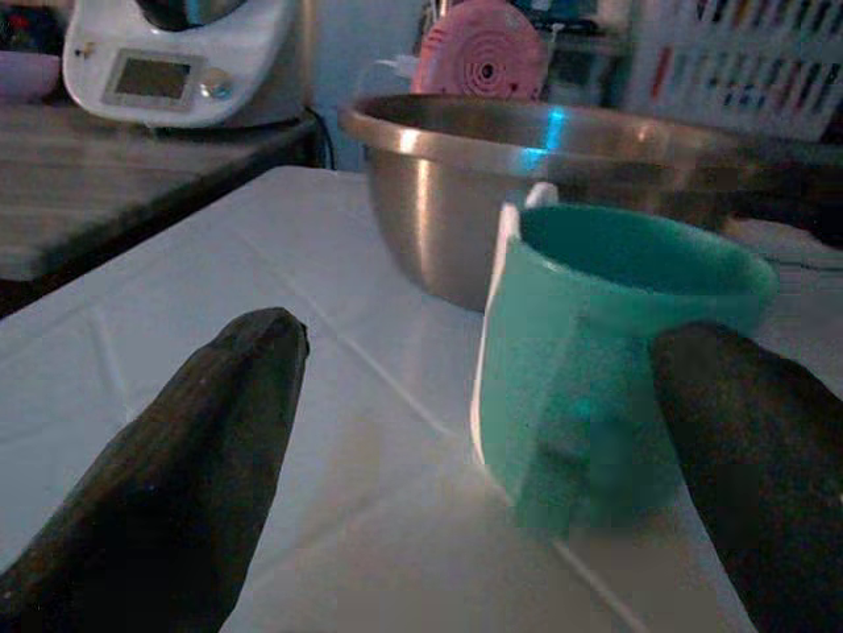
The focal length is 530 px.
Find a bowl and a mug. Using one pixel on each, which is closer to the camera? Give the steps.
Bowl: pixel (445, 157), depth ≈ 24.5 cm
Mug: pixel (589, 280), depth ≈ 11.9 cm
Comparison: 11.9 < 24.5
Closer: mug
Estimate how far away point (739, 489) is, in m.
0.074
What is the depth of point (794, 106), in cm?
51.9
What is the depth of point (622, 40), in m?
0.525
